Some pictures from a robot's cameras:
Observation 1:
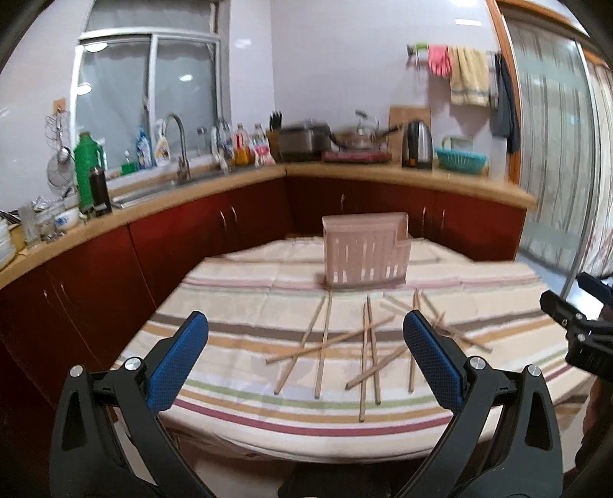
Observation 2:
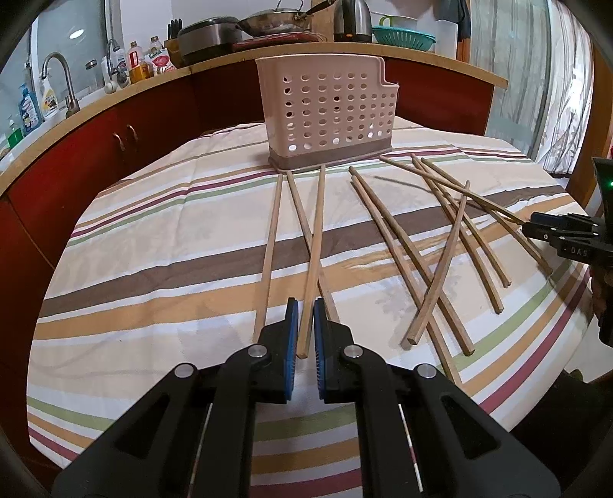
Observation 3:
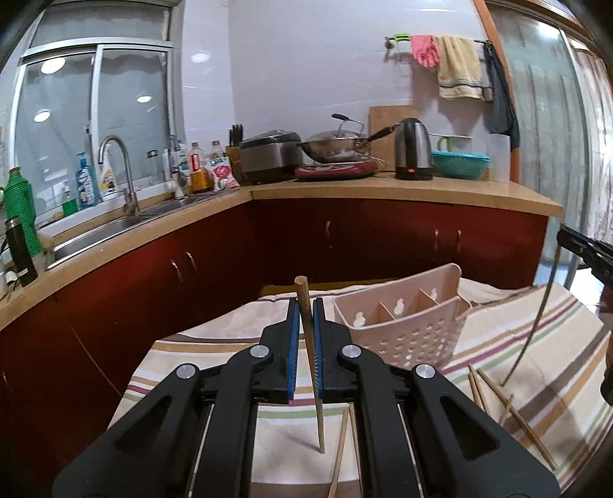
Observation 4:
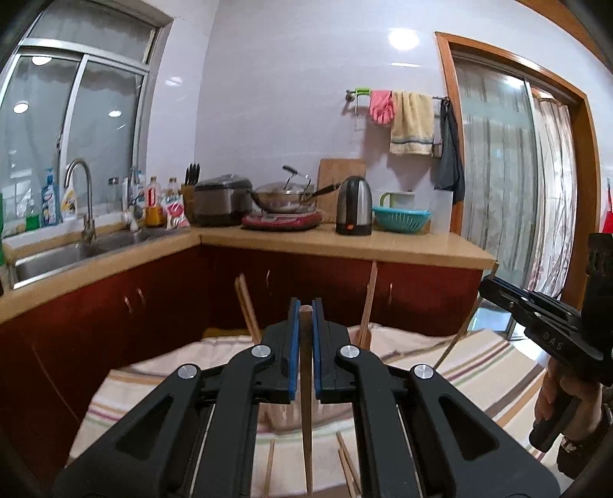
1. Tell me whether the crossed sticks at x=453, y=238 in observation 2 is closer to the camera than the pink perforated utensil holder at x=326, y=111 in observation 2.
Yes
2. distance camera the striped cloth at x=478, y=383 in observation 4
Around 13.5 inches
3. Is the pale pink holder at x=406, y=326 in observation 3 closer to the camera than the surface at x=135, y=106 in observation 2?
Yes
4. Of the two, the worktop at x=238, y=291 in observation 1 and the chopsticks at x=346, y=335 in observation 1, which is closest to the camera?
The chopsticks
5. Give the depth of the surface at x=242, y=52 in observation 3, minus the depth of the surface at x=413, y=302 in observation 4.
19.7 inches
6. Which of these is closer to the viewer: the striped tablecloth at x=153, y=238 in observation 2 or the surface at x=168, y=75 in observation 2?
The striped tablecloth at x=153, y=238 in observation 2
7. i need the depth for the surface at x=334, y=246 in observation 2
Around 7.8 inches
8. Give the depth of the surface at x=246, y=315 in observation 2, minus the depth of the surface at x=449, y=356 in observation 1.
3.4 inches
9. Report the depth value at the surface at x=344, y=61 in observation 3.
Around 39.6 inches
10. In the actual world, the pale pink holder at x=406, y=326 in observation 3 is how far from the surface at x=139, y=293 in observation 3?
Around 25.1 inches
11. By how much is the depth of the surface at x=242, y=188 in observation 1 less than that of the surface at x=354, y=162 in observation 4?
9.9 inches
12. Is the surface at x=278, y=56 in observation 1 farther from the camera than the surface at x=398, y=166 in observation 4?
Yes
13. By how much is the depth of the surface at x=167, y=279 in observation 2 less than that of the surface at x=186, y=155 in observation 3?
34.8 inches
